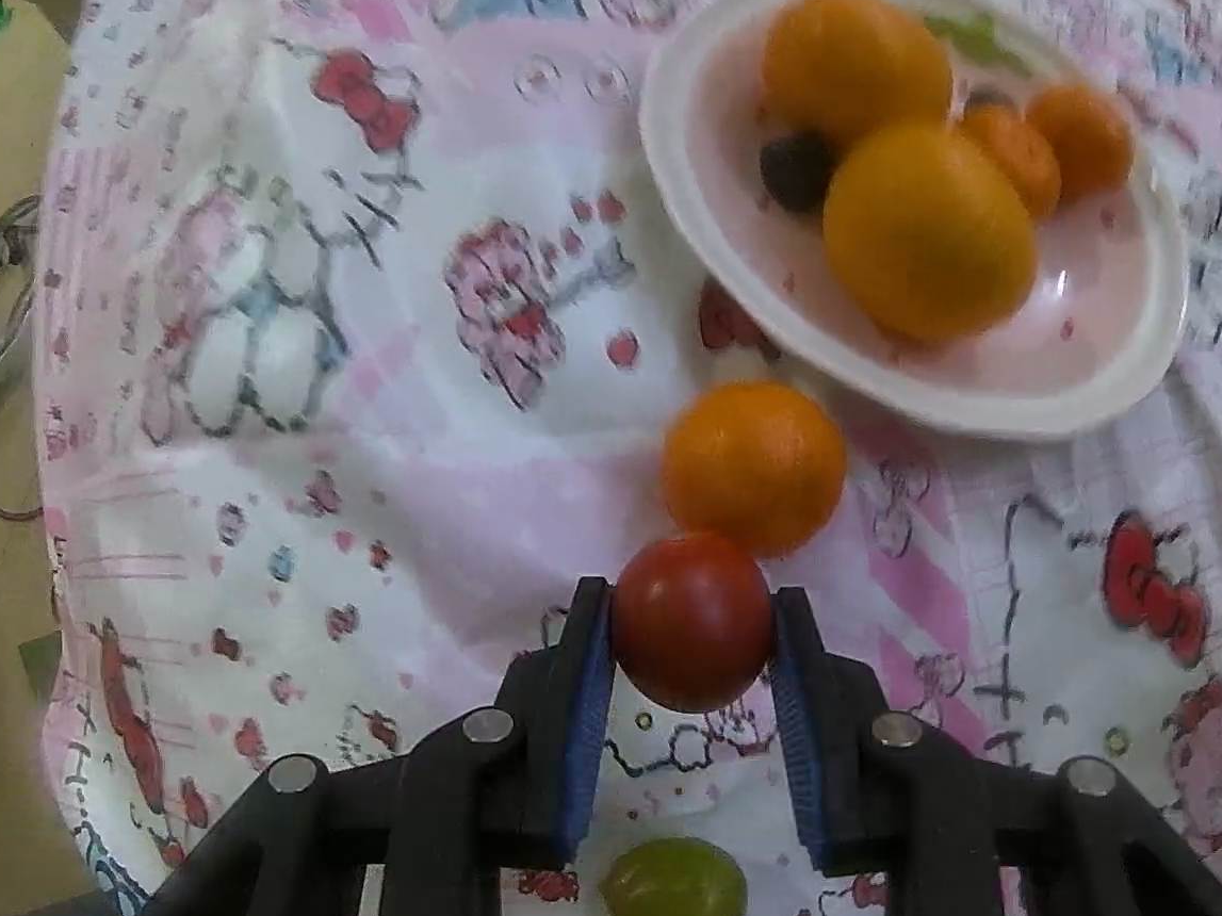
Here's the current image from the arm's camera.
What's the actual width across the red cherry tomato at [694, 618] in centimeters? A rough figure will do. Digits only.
3
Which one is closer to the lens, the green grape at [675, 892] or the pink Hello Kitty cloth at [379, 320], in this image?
green grape
